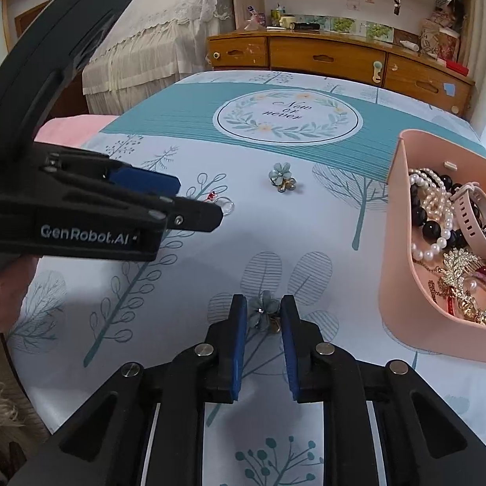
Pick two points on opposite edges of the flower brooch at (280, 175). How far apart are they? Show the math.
Actual size ≈ 2.4 cm
Endpoints: (276, 162), (286, 189)
Size in the image = √((286 - 276)² + (189 - 162)²) = 29 px
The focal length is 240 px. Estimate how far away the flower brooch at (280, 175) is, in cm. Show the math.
Distance = focal length × actual size / size in the image = 240 × 2.4 / 29 = 19.9 cm
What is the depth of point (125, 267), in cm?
15.9
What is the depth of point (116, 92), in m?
1.265
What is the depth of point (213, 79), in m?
0.442
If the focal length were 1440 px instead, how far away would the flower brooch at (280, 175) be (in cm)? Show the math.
Distance = focal length × actual size / size in the image = 1440 × 2.4 / 29 = 119.2 cm
